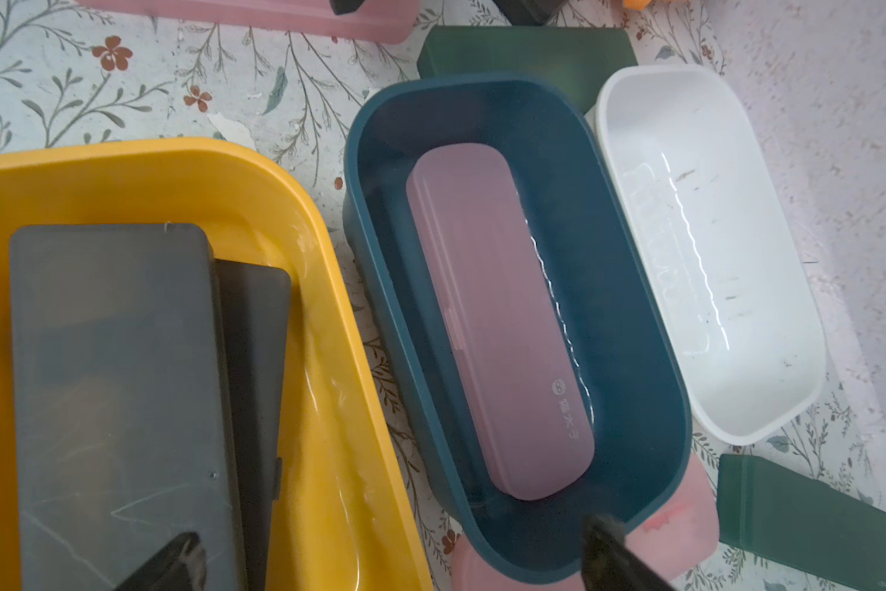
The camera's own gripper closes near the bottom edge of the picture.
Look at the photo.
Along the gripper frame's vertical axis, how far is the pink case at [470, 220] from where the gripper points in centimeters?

3.5 cm up.

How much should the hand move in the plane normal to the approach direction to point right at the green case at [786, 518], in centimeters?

31.7 cm right, 17.9 cm down.

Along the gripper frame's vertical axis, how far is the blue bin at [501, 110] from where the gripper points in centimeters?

9.5 cm up.

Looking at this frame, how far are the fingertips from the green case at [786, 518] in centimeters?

Approximately 39.8 cm.

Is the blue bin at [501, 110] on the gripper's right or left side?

Right.

